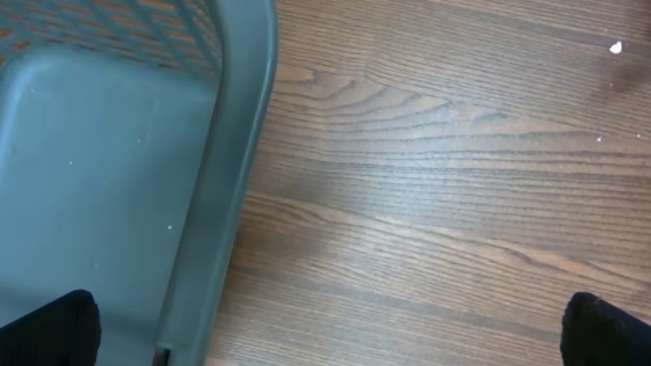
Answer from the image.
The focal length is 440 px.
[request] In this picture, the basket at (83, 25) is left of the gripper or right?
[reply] left
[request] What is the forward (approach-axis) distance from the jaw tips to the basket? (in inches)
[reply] 10.5
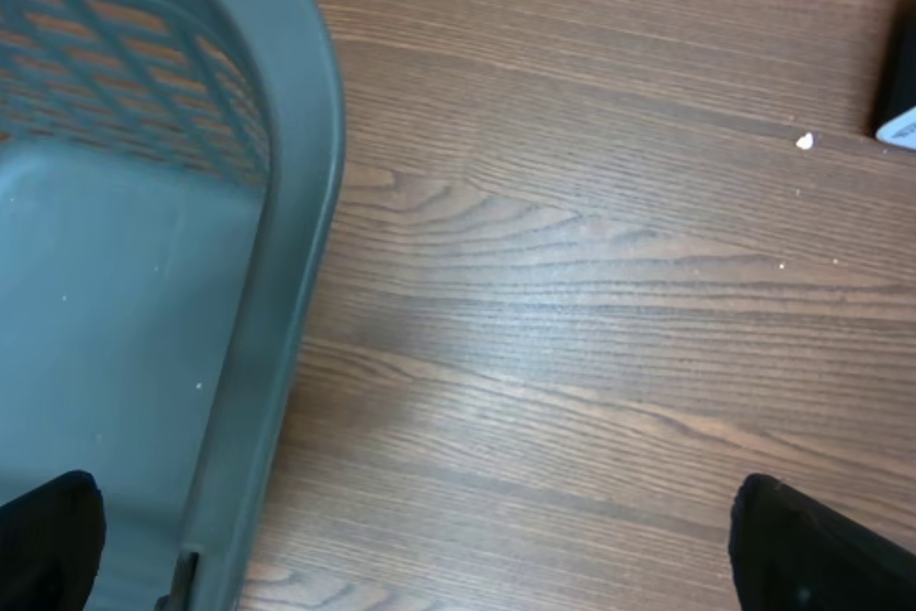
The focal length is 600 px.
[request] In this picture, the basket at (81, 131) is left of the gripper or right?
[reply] left
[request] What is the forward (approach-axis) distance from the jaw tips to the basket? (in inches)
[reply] 12.1
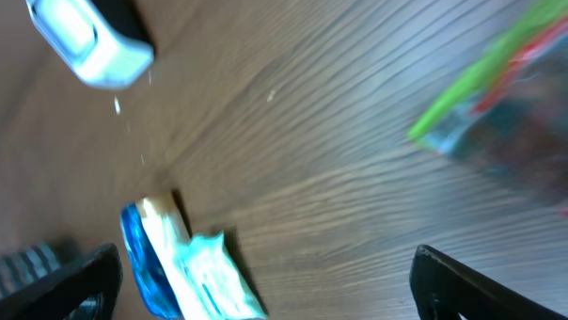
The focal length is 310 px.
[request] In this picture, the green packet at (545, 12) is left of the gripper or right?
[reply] right
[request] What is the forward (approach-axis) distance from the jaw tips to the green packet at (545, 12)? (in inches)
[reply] 5.4
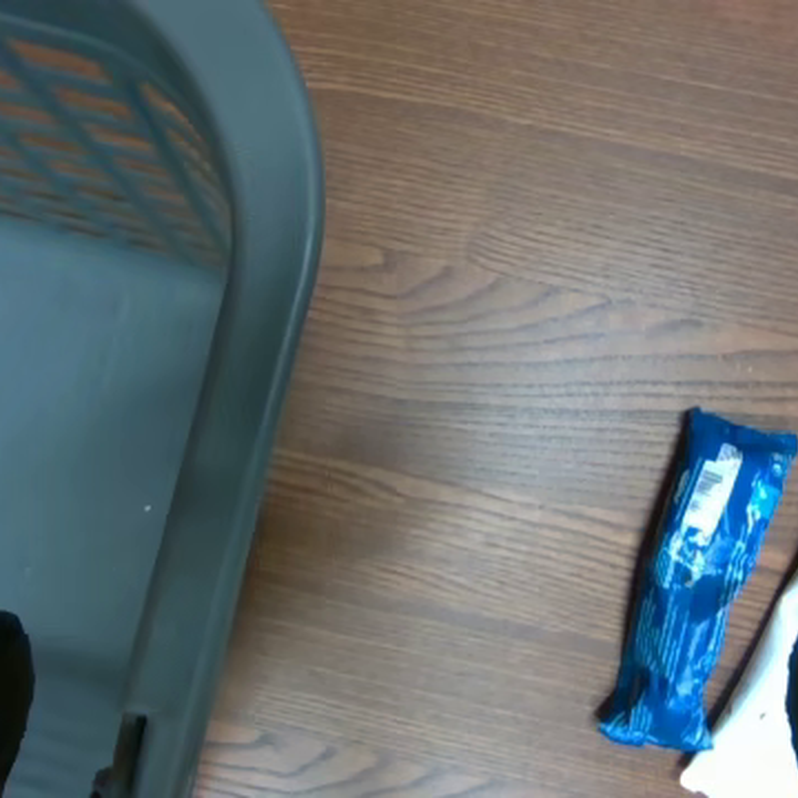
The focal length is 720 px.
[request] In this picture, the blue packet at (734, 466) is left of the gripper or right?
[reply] right
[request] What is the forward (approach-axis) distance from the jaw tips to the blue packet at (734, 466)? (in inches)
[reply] 10.2
